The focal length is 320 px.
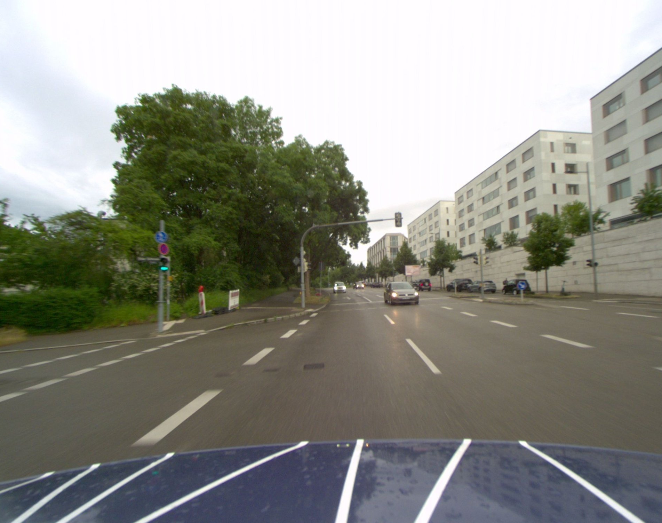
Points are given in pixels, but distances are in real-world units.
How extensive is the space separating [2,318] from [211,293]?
8128 millimetres

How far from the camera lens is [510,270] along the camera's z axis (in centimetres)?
4009

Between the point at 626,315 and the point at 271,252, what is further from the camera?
the point at 271,252

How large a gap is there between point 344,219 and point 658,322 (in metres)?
24.5

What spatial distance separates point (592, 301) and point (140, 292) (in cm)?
2712

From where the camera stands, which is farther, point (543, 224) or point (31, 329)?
point (543, 224)

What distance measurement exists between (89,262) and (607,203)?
4351 cm

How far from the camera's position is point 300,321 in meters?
14.5

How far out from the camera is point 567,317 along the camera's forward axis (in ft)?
36.1

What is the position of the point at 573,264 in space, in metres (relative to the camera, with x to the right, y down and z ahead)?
(24.68, 0.30, 29.81)

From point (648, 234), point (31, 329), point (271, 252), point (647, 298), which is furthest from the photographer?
point (271, 252)

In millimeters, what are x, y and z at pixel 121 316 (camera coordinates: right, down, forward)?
(-8920, 2412, 14522)

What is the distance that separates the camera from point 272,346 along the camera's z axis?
8701mm

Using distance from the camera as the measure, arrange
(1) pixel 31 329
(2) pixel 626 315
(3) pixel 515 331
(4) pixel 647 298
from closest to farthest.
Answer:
(3) pixel 515 331
(2) pixel 626 315
(1) pixel 31 329
(4) pixel 647 298

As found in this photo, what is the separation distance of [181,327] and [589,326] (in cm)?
1513

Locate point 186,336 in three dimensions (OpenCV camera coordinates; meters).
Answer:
(-5.29, 2.81, 12.21)

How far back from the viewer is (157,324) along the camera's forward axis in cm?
1454

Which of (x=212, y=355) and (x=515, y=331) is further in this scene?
(x=515, y=331)

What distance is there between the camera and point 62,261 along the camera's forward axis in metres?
15.8

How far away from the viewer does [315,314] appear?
16.6m

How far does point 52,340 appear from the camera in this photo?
12.4m

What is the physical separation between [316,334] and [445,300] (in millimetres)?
13965

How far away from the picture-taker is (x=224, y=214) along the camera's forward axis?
2057 cm
